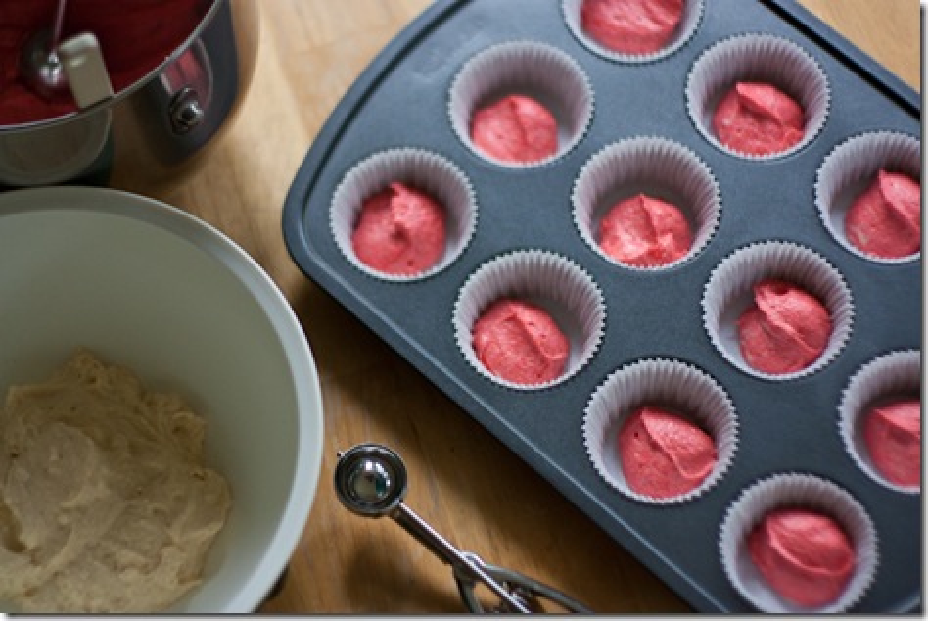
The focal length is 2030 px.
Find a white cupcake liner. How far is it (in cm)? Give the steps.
Pixel: (807, 500)
Edge pixels: (719, 535), (876, 539)
Apparent size = √((876 − 719)² + (539 − 535)²) = 157 px
Real size ≈ 7.0 cm
Distance from the camera = focal length × real size ÷ apparent size = 2030 × 7.0 ÷ 157 = 90.5 cm
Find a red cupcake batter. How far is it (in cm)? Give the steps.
Pixel: (803, 555)
Edge pixels: (756, 527), (846, 584)
Apparent size = √((846 − 756)² + (584 − 527)²) = 107 px
Real size ≈ 4.8 cm
Distance from the camera = focal length × real size ÷ apparent size = 2030 × 4.8 ÷ 107 = 91.1 cm
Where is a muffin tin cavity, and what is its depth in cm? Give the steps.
Pixel: (666, 396)
Edge pixels: (584, 424), (733, 410)
Apparent size = √((733 − 584)² + (424 − 410)²) = 150 px
Real size ≈ 6.9 cm
Distance from the camera = focal length × real size ÷ apparent size = 2030 × 6.9 ÷ 150 = 93.4 cm
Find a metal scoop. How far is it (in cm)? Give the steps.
Pixel: (386, 494)
Edge pixels: (339, 459), (590, 612)
Apparent size = √((590 − 339)² + (612 − 459)²) = 294 px
Real size ≈ 13.0 cm
Distance from the camera = focal length × real size ÷ apparent size = 2030 × 13.0 ÷ 294 = 89.8 cm
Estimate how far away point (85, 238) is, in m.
0.92
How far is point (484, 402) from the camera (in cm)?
93.1
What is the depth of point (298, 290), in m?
0.99
